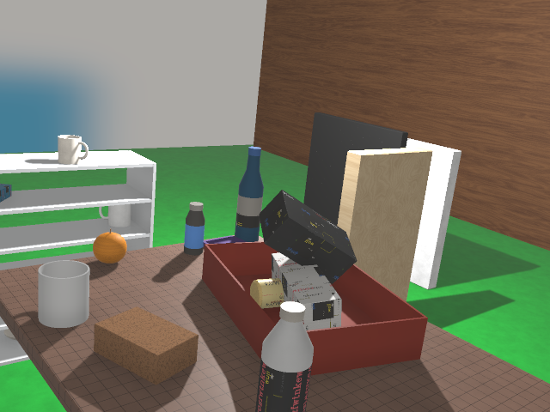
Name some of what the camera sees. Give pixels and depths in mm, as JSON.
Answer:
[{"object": "mug", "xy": [64, 293], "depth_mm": 931}, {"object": "box", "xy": [306, 236], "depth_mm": 1050}, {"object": "bottle", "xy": [250, 199], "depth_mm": 1397}]

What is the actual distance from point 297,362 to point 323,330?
0.600 feet

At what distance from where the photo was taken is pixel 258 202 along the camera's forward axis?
4.616ft

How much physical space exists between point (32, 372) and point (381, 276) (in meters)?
1.456

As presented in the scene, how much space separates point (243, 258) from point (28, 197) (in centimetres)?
114.6

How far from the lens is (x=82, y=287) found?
951 millimetres

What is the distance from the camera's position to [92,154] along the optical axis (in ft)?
7.135

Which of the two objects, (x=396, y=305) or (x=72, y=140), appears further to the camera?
(x=72, y=140)

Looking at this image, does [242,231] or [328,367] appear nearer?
[328,367]

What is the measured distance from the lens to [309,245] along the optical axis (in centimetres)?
106.3

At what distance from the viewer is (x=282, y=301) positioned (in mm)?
1074

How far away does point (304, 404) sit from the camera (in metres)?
0.725

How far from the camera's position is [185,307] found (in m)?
1.061

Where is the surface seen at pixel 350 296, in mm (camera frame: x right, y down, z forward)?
(148, 179, 1159)

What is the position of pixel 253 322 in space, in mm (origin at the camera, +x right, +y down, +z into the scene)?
(-34, 186, 939)

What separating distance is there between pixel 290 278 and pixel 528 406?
0.421 m

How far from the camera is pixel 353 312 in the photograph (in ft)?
3.641

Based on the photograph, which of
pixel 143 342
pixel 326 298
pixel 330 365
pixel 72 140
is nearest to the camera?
pixel 143 342
